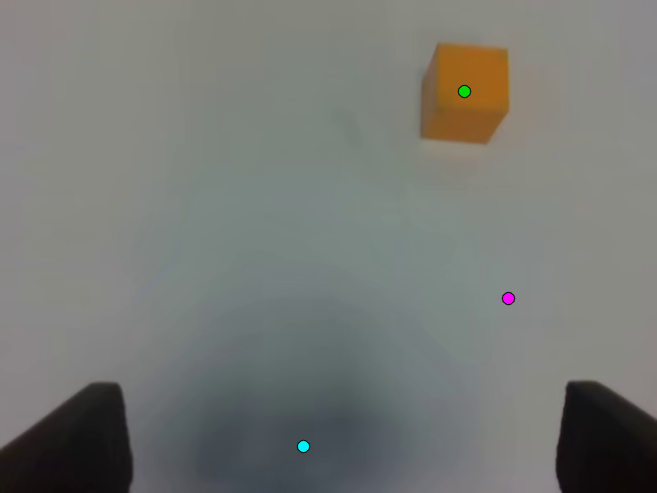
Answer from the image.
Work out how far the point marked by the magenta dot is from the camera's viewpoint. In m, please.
roughly 0.29m

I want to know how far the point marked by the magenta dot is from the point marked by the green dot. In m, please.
roughly 0.12m

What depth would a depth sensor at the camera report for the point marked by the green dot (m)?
roughly 0.29m

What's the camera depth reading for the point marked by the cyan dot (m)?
roughly 0.27m

